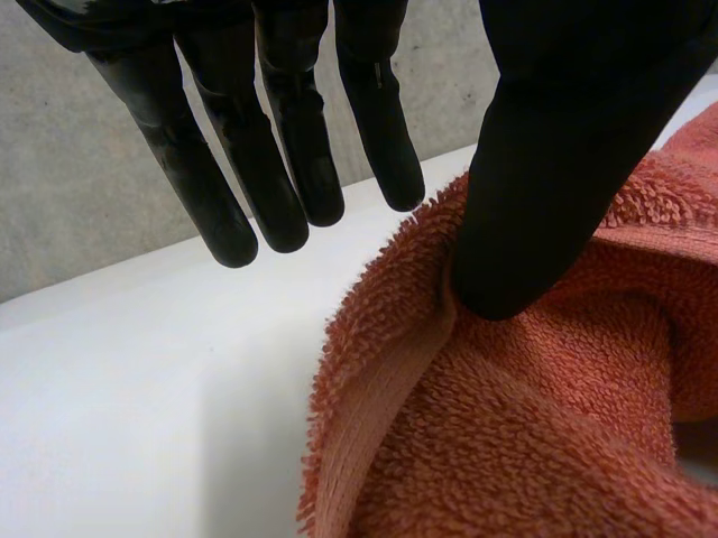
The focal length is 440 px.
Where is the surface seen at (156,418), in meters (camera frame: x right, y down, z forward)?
(-0.119, 0.085, 0.256)

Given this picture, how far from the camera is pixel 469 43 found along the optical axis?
0.684 meters

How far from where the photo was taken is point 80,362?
352 millimetres

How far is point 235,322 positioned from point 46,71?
0.447 metres

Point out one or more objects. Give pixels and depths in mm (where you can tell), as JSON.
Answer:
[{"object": "orange towel", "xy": [539, 426]}, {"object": "bare white table", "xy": [135, 391], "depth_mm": 289}]

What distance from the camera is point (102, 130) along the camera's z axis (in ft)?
1.884

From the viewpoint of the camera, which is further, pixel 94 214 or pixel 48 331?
pixel 94 214

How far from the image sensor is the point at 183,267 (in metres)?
0.527

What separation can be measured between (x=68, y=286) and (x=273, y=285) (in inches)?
14.12

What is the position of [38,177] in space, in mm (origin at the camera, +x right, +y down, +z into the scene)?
(-419, -124, 569)

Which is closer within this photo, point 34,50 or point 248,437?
point 248,437

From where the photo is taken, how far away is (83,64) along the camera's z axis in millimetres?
546

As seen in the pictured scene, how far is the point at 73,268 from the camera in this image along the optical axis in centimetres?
61.6

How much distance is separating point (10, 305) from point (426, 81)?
0.670 m

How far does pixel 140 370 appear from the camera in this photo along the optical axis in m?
0.315

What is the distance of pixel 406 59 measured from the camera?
0.664 meters

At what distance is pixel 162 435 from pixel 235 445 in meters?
0.050

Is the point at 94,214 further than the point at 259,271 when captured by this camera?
Yes
